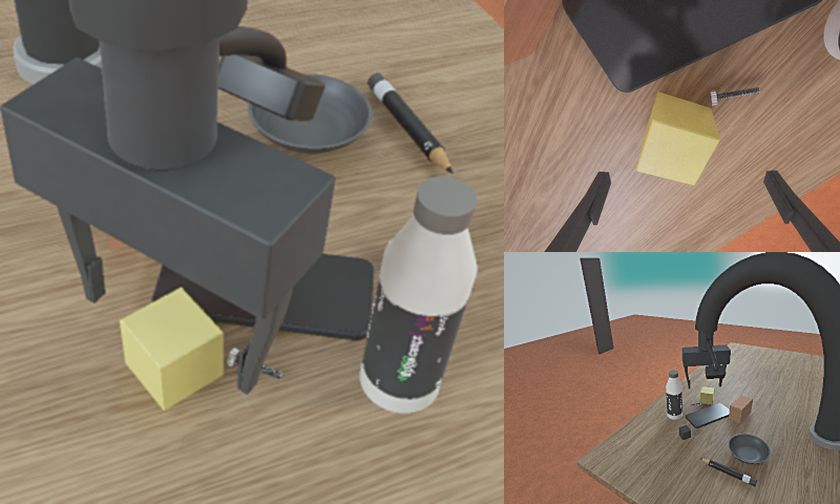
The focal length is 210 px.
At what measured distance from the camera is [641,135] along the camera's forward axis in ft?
0.61

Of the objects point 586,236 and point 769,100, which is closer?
point 769,100

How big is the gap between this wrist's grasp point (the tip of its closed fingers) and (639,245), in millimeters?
198

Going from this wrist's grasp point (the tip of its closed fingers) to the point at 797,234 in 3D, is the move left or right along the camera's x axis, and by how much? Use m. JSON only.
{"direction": "right", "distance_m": 0.988}

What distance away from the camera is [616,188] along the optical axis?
0.731 ft

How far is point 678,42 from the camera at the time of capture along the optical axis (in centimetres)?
13.5

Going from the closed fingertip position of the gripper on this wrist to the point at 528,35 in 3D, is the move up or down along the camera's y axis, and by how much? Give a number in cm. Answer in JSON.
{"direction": "up", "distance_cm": 8.9}

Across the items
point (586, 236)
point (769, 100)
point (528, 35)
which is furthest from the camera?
point (586, 236)

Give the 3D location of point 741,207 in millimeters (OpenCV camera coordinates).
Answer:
(79, 93, 235)

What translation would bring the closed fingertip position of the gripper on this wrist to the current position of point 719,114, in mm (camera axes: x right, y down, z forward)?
(29, -44, 32)

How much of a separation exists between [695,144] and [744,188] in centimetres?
11.9

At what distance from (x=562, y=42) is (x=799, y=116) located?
192 millimetres

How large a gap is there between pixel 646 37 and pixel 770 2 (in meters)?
0.08

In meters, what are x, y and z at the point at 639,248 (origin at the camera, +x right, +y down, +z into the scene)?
(-0.045, 0.169, 0.286)

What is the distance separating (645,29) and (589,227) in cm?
24.7

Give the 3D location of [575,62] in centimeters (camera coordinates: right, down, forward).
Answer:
(-7.1, -4.7, 15.2)

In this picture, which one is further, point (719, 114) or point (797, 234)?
point (797, 234)

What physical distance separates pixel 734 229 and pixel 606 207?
15.9 cm

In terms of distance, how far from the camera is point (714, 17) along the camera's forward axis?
0.417ft

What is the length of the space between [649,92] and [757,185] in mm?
149

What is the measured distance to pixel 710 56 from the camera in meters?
0.15

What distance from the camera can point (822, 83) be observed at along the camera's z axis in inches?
6.15

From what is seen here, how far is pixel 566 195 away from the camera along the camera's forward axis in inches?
9.05

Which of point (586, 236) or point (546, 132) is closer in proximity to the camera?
point (546, 132)

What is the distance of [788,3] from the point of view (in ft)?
0.40

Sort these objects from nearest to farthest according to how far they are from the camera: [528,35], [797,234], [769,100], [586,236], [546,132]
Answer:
[528,35] → [769,100] → [546,132] → [586,236] → [797,234]

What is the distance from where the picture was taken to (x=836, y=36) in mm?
127
